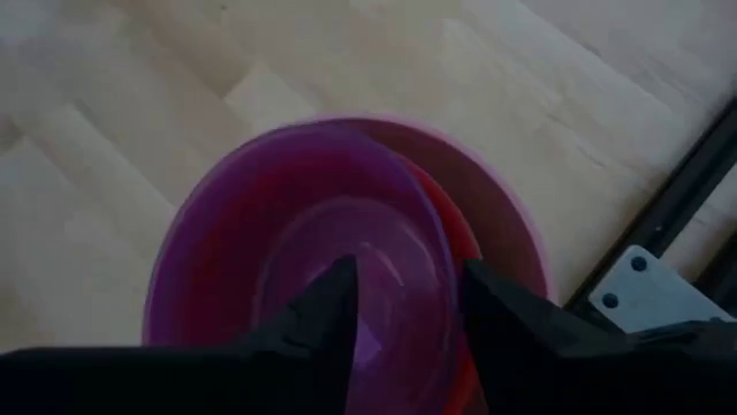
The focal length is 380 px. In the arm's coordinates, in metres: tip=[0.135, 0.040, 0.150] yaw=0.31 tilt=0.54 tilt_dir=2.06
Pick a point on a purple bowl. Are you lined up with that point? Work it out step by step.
Purple bowl: pixel (289, 243)
Going straight down, the gripper lands at: (408, 273)
Error right in the image: about -0.043 m
Error up in the image: about 0.011 m
Image right, in the arm's axes = (cos(yaw), sin(yaw)) = (cos(0.31), sin(0.31)) = (0.952, 0.305)
Image up, in the arm's axes = (-sin(yaw), cos(yaw)) = (-0.305, 0.952)
Move = error right * image right + error up * image up = -0.043 * (0.952, 0.305) + 0.011 * (-0.305, 0.952) = (-0.044, -0.003) m
Goal = tip + move = (0.135, 0.040) + (-0.044, -0.003) = (0.091, 0.037) m
Length of the move = sqrt((-0.044)^2 + (-0.003)^2) = 0.044 m
Lined up (within 0.02 m)? 0.044 >= 0.02, so no
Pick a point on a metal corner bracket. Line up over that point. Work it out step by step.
Metal corner bracket: pixel (633, 283)
Going straight down, the gripper lands at: (408, 273)
Error right in the image: about 0.141 m
Error up in the image: about -0.005 m
Image right, in the arm's axes = (cos(yaw), sin(yaw)) = (cos(0.31), sin(0.31)) = (0.952, 0.305)
Image up, in the arm's axes = (-sin(yaw), cos(yaw)) = (-0.305, 0.952)
Move = error right * image right + error up * image up = 0.141 * (0.952, 0.305) + (-0.005) * (-0.305, 0.952) = (0.136, 0.038) m
Goal = tip + move = (0.135, 0.040) + (0.136, 0.038) = (0.271, 0.078) m
Length of the move = sqrt(0.136^2 + 0.038^2) = 0.141 m
Lined up before the move (within 0.02 m)? 0.141 >= 0.02, so no
